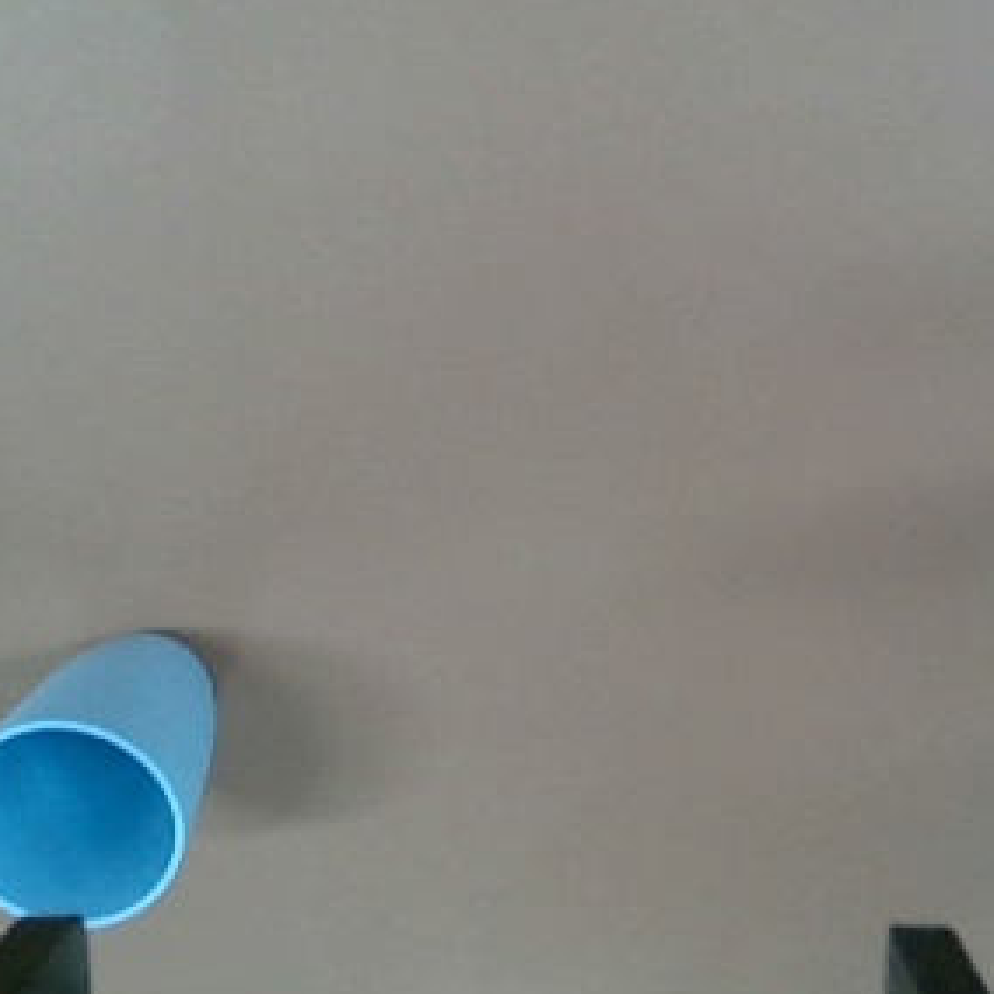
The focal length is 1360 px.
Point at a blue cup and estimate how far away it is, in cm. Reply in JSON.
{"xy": [71, 806], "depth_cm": 50.5}
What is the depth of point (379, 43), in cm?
48.6
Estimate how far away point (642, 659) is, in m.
0.557
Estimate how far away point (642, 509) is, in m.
0.539
